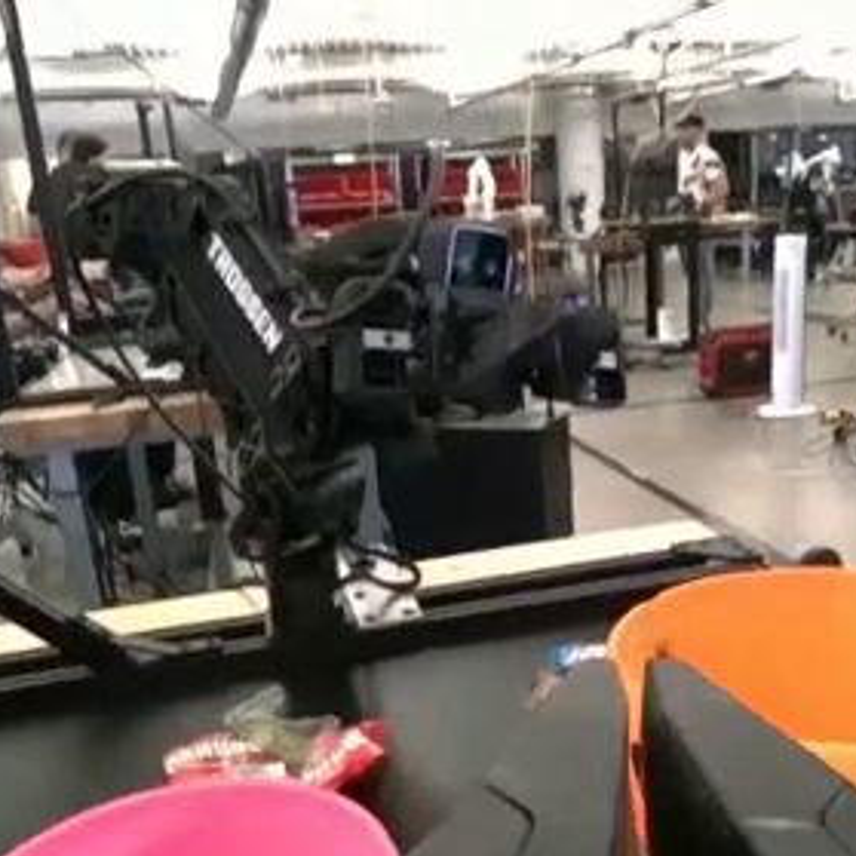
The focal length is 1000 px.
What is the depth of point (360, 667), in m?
0.730
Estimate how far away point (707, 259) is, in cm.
523.1
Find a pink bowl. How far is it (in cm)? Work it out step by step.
Pixel: (256, 842)
Opposite edges: (22, 845), (390, 840)
Size in pixels = sqrt((390 - 22)**2 + (845 - 840)**2) = 368 px
Actual size ~ 12.7 cm
Distance from the camera = focal length * actual size / size in pixels = 1000 * 12.7 / 368 = 34.5 cm
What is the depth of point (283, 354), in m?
0.666
